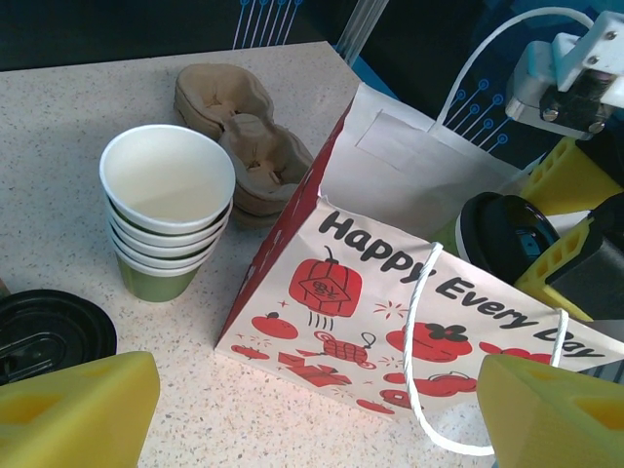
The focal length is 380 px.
Q: If I rotate the picture 270 degrees clockwise, is the gripper above or below the takeout coffee @ (502, 237)? Format: JSON
A: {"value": "below"}
Q: If the gripper moved a little to the left in this view, would it get closer to the takeout coffee @ (502, 237)? Format: JSON
A: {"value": "no"}
